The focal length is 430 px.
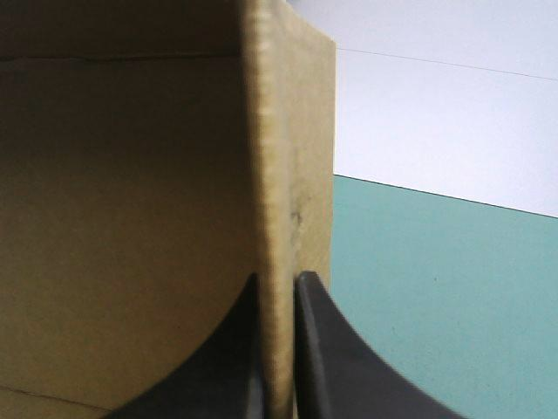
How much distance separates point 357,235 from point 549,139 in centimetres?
30.5

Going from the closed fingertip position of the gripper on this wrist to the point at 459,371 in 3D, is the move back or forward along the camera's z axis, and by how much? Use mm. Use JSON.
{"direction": "forward", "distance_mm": 336}

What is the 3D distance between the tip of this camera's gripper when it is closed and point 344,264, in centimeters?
42.9

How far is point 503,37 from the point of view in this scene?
63.7cm

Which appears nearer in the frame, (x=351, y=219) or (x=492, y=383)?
(x=492, y=383)

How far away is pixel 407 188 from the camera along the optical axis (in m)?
0.63

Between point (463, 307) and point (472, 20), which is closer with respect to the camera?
point (463, 307)

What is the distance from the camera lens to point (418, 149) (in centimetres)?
64.0

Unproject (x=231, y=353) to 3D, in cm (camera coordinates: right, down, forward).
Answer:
(-0.8, 3.0, 7.9)

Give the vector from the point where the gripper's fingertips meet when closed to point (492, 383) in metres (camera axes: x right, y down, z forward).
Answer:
(0.221, 0.170, 0.329)

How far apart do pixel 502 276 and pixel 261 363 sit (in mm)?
540

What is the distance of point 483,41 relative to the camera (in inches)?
25.26

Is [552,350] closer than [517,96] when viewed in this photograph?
Yes

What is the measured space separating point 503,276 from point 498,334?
3.12 inches

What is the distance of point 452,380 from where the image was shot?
45.3 centimetres

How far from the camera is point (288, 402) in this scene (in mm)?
89

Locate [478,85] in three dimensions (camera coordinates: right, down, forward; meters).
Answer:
(0.292, -0.151, 0.634)

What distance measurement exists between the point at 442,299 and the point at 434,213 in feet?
0.42

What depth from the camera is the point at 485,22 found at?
0.65 metres

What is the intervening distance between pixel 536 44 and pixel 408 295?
41.4 cm

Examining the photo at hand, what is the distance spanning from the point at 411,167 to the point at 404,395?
603 mm

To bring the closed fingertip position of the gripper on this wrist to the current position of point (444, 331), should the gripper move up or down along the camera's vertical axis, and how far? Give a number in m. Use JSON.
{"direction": "down", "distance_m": 0.127}

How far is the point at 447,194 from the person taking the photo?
623 millimetres

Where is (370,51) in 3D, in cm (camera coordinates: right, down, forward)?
(14.4, -21.3, 67.1)

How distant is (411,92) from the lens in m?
0.65
